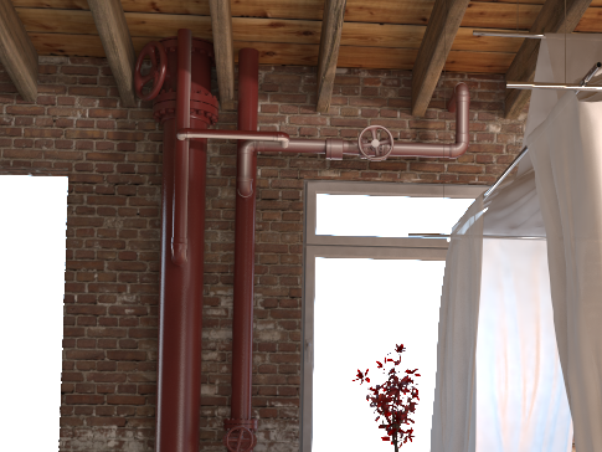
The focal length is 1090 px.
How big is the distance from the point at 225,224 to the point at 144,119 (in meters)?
0.80

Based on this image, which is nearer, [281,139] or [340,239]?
[281,139]

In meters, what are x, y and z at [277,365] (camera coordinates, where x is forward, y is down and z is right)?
(6.56, 0.84, -0.14)

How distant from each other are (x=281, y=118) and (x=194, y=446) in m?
2.07

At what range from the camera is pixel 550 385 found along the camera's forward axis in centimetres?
529

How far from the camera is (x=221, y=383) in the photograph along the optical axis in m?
6.52

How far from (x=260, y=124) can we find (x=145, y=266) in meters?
1.11

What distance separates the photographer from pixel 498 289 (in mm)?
5399

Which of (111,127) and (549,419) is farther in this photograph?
(111,127)

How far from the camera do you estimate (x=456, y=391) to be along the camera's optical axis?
4901 millimetres

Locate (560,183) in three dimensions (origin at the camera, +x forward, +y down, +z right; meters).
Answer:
(3.44, -0.13, 0.81)

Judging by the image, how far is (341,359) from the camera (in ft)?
21.9

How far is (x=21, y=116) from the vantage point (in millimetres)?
6820

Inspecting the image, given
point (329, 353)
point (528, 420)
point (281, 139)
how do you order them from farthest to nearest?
point (329, 353) > point (281, 139) > point (528, 420)

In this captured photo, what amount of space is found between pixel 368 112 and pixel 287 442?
2087 mm

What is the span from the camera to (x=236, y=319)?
20.9ft

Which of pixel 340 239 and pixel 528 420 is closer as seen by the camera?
pixel 528 420

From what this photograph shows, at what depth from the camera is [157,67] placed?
6.54 meters

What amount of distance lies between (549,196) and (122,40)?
328 cm

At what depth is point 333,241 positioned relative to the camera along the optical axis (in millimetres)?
6793

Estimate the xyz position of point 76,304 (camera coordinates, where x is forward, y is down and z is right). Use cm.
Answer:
(660, 47, -133)

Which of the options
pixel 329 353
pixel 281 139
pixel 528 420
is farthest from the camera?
pixel 329 353

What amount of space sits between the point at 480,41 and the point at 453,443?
8.65ft
